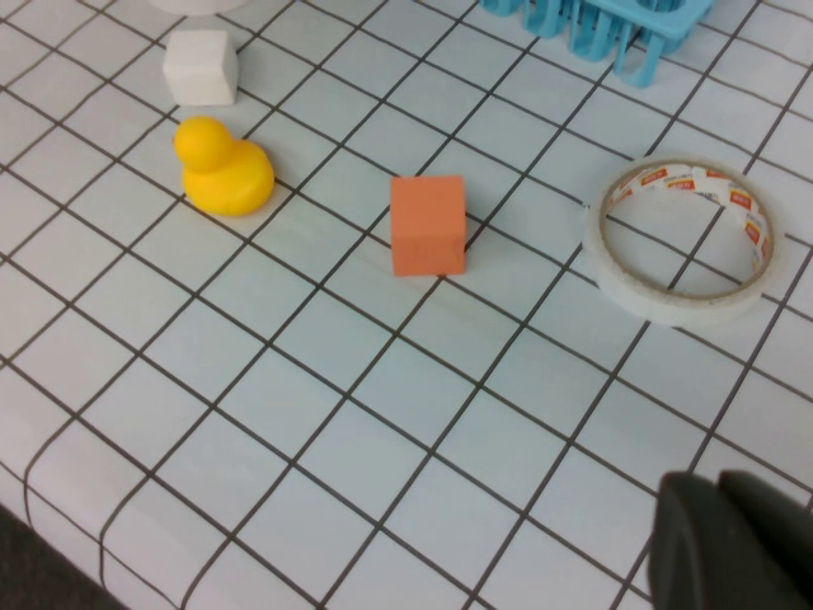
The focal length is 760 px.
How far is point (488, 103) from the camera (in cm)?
45.2
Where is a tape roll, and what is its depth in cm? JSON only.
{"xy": [681, 229], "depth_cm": 40.5}
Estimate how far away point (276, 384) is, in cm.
36.8
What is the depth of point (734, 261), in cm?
39.5
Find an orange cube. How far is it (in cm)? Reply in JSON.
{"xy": [430, 226], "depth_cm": 36.6}
